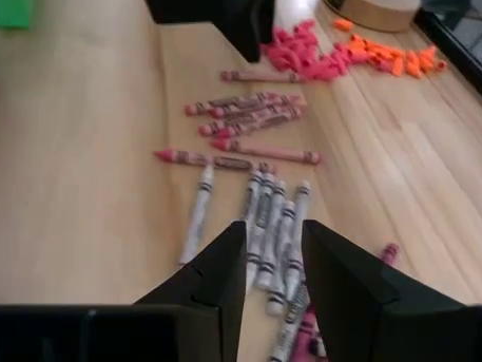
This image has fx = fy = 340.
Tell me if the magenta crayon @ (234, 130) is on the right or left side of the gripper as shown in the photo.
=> left
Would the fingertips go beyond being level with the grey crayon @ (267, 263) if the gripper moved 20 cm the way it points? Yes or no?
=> Yes
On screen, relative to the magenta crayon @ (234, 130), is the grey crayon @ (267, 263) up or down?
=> down
